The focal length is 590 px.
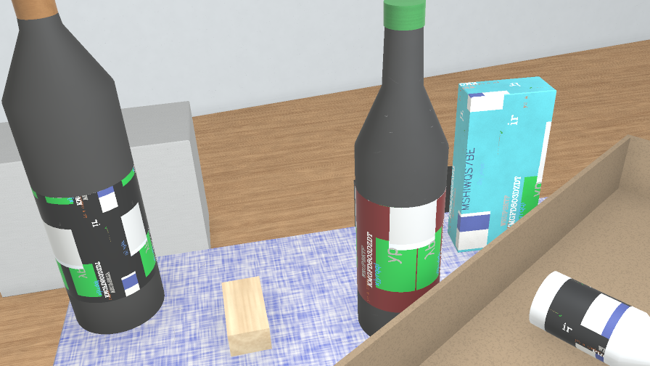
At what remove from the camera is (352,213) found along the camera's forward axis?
233.4 cm

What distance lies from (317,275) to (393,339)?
17.9cm

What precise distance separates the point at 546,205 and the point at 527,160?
0.164ft

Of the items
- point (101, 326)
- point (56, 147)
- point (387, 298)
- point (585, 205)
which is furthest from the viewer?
point (585, 205)

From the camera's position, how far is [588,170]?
651 mm

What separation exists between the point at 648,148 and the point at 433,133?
0.392 metres

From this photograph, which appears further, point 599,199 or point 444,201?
point 599,199

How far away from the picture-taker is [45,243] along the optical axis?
1916mm

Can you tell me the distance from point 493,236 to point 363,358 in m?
0.268

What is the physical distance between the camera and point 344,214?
232.8 centimetres

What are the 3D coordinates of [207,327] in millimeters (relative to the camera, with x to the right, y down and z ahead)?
(-113, 140, 573)

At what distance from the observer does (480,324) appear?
556 millimetres

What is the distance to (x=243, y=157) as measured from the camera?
109.54 inches

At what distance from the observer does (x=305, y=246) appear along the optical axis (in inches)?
26.71

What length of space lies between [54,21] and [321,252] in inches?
14.08

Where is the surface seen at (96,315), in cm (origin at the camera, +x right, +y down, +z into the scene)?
(-21.5, 12.5, 55.9)

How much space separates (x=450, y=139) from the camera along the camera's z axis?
2.850 meters

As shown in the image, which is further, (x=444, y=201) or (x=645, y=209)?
(x=645, y=209)

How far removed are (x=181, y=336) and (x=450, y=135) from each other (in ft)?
8.089

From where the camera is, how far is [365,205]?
0.483m

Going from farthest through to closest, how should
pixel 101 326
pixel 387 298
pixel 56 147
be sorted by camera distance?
pixel 101 326 > pixel 387 298 > pixel 56 147

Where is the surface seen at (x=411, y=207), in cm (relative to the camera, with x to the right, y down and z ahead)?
(6.8, 1.9, 46.6)

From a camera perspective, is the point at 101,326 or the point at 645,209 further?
the point at 645,209
